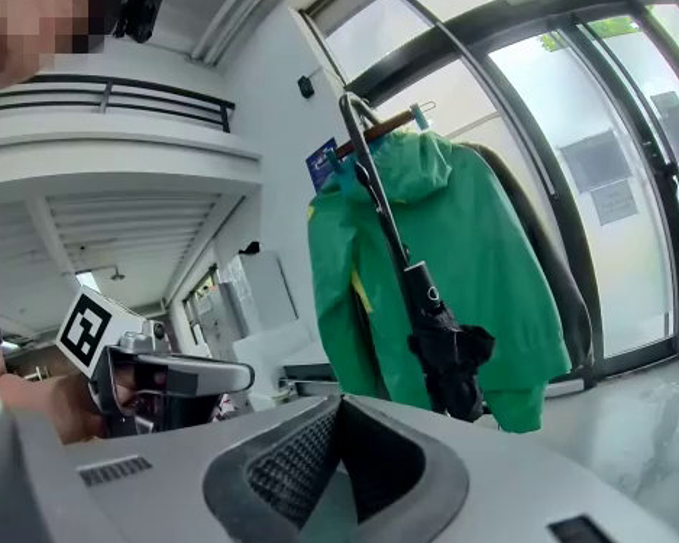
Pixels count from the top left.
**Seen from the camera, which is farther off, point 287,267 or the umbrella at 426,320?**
point 287,267

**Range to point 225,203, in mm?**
about 2441 millimetres

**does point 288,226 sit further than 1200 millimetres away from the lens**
yep

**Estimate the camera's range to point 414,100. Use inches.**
about 58.0 inches

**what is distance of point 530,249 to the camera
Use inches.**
about 14.0 inches

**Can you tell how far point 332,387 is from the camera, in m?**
about 1.147 metres

